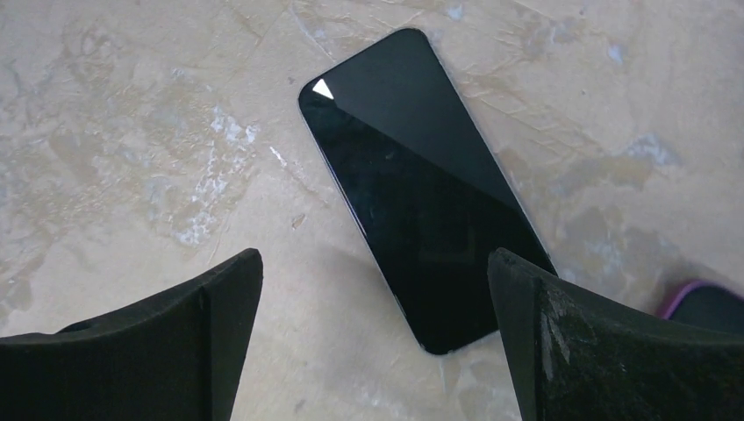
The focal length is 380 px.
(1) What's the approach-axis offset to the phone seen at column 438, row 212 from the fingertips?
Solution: 3.3 centimetres
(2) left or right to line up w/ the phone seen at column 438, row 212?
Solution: Right
